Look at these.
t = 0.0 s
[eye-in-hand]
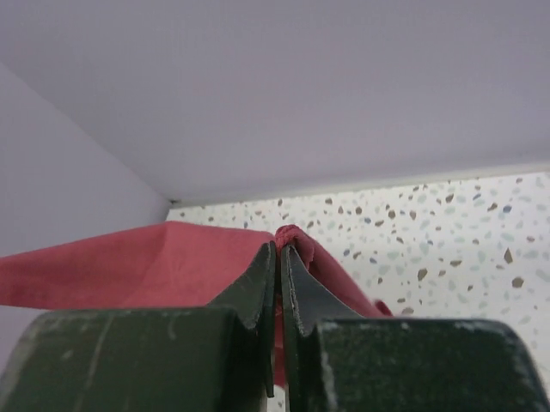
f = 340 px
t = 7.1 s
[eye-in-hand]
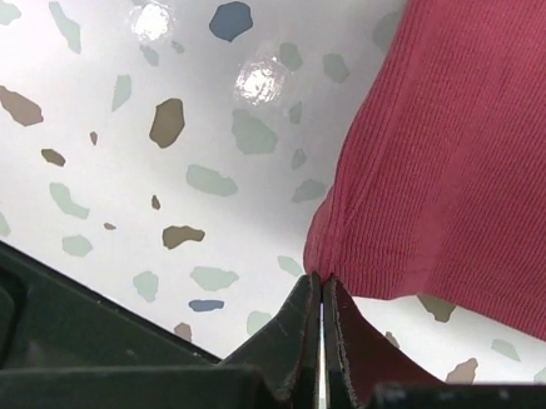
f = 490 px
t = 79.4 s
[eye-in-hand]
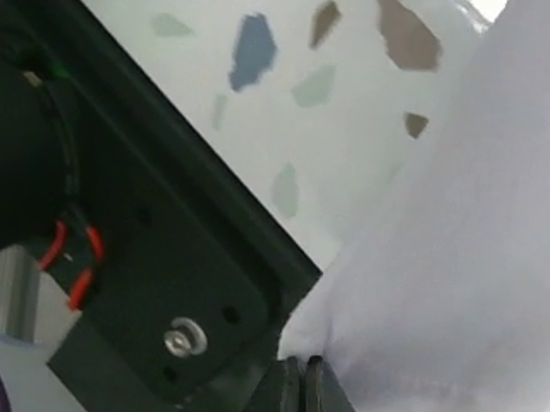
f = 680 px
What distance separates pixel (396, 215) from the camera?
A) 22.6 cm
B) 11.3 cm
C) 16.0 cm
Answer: C
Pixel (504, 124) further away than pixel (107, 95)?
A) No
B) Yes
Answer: A
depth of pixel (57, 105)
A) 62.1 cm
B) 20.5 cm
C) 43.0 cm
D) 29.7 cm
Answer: B
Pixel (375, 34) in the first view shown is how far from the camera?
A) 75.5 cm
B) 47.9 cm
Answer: B
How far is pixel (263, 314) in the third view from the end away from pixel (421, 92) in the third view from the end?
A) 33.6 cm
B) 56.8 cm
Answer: B
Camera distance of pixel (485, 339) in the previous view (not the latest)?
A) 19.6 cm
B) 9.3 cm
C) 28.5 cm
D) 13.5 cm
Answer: A
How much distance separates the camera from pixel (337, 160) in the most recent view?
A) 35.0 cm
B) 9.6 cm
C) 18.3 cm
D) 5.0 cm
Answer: C
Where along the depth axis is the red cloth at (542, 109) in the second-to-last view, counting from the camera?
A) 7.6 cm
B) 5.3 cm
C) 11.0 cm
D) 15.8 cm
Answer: D
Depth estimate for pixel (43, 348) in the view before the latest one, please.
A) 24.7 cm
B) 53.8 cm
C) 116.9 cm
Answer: A
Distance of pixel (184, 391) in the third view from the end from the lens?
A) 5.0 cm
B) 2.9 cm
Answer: B
